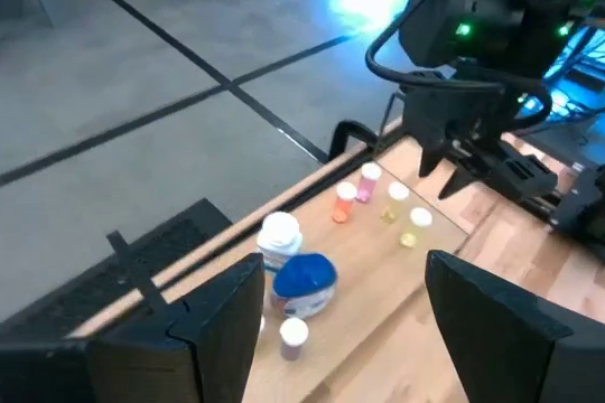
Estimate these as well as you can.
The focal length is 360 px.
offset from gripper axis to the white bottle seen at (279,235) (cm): 4.7 left; 11.4 down
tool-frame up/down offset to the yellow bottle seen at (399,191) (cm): 9.8 down
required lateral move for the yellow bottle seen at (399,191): right
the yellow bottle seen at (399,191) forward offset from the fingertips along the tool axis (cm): 38.1
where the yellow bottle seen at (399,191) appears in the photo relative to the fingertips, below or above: above
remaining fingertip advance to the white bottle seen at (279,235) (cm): 27.0
